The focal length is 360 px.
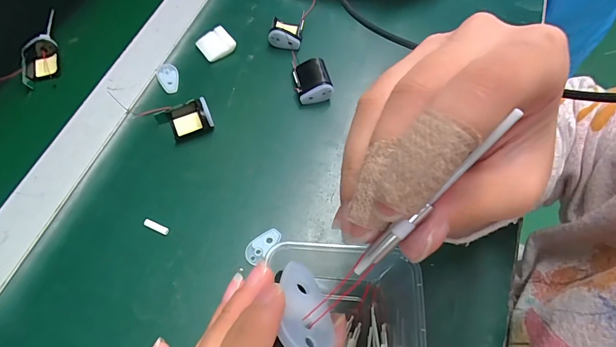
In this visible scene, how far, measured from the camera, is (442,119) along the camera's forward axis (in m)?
0.087

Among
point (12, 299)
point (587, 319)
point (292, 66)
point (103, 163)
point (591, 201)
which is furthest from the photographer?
point (292, 66)

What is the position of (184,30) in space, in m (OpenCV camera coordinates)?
(-0.143, -0.166, 0.418)

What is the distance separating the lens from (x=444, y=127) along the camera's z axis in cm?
8.6

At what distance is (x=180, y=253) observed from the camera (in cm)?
31.4

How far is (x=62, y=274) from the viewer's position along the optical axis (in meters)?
0.302

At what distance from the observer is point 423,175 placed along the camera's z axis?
8.6 cm

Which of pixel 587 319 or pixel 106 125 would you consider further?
pixel 106 125

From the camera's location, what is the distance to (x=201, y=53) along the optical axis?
1.329ft

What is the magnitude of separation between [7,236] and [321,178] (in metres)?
0.282

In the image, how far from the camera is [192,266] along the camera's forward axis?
31.0 centimetres

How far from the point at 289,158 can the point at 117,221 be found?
0.166m

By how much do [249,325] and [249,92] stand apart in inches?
12.68

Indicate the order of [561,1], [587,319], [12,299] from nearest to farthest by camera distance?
[587,319] → [12,299] → [561,1]

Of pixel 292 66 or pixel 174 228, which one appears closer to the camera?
pixel 174 228

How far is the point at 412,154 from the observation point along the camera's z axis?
88 millimetres

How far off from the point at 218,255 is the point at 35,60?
0.314 meters

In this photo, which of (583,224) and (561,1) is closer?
(583,224)

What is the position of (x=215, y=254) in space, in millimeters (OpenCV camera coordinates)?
(-81, 72, 315)

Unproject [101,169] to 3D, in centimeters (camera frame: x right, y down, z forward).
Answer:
(-19.6, -0.3, 34.2)

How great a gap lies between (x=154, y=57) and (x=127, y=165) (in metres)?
0.135

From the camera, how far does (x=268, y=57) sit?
412 mm

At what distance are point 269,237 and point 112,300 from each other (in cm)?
13.8
